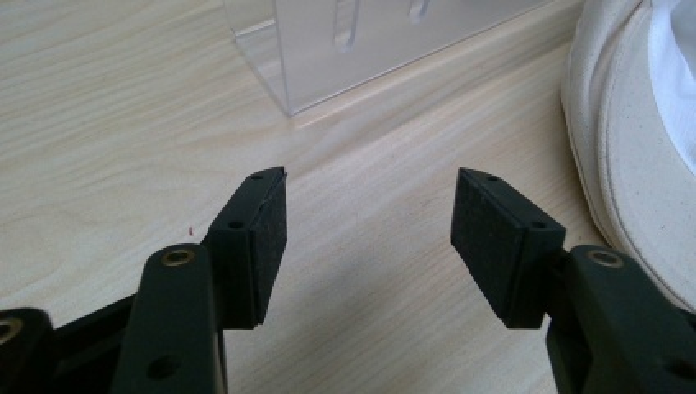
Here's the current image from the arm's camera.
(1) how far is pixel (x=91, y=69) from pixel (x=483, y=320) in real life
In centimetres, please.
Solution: Approx. 22.2 cm
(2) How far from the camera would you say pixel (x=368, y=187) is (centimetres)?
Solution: Approx. 15.9 cm
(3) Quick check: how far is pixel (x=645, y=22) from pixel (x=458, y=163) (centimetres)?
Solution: Approx. 10.7 cm
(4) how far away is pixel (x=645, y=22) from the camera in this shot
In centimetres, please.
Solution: Approx. 16.3 cm
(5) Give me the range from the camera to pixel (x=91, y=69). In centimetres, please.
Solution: Approx. 18.4 cm
